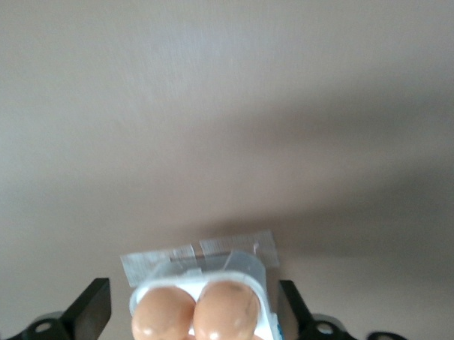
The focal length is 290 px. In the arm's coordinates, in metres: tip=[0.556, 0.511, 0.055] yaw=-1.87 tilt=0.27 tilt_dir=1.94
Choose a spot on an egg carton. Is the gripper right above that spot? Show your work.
Egg carton: at (187, 274)
Where the gripper would land: (218, 236)
Offset right in the picture ≈ -0.017 m
Offset up in the picture ≈ -0.018 m
Picture right, in the arm's axes = (cos(yaw), sin(yaw)) = (cos(-1.87), sin(-1.87)) = (-0.295, -0.956)
Picture up, in the arm's axes = (-sin(yaw), cos(yaw)) = (0.956, -0.295)
Move = offset right × picture right + offset up × picture up = -0.017 × (-0.295, -0.956) + (-0.018) × (0.956, -0.295) = (-0.012, 0.022) m
Target = tip + move = (0.556, 0.511) + (-0.012, 0.022) = (0.544, 0.533) m
Distance to move = √((-0.012)² + 0.022²) = 0.025 m
Lined up (within 0.02 m)? 0.025 ≥ 0.02, so no
